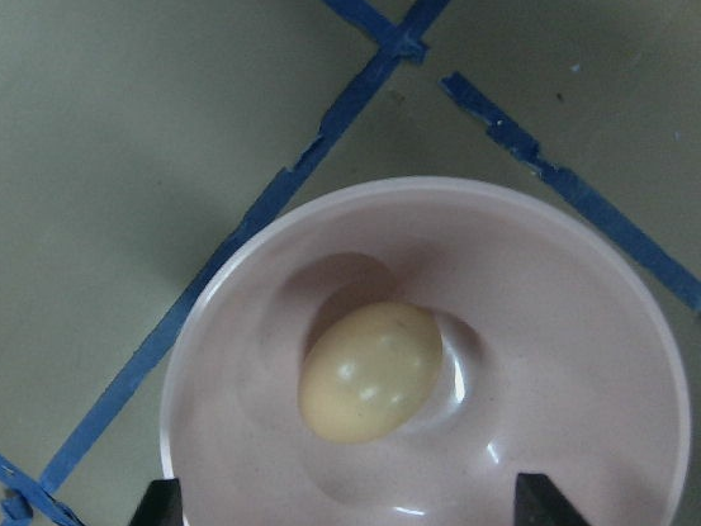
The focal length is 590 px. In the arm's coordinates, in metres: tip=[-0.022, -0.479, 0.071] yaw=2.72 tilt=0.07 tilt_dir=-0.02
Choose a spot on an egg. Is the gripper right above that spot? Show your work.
Egg: at (369, 373)
Spot straight below the gripper: (343, 440)
Error right in the image ≈ 0.008 m
Error up in the image ≈ 0.024 m
Image right, in the arm's axes = (cos(yaw), sin(yaw)) = (cos(2.72), sin(2.72)) = (-0.912, 0.409)
Image up, in the arm's axes = (-sin(yaw), cos(yaw)) = (-0.409, -0.912)
Move = error right × image right + error up × image up = 0.008 × (-0.912, 0.409) + 0.024 × (-0.409, -0.912) = (-0.017, -0.019) m
New position = tip + move = (-0.022, -0.479) + (-0.017, -0.019) = (-0.039, -0.498) m
Length of the move = √((-0.017)² + (-0.019)²) = 0.025 m
Lined up (within 0.02 m)? 0.025 ≥ 0.02, so no
